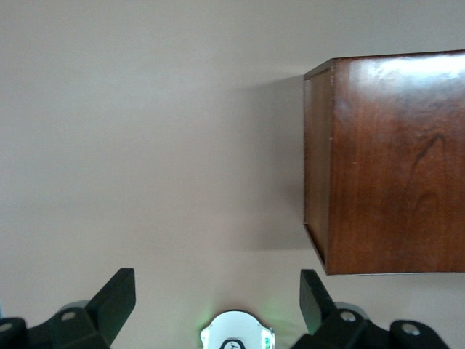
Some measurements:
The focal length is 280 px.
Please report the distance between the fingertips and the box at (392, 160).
36.7 centimetres
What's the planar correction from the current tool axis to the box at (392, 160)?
right: 24.7 centimetres / up: 6.5 centimetres
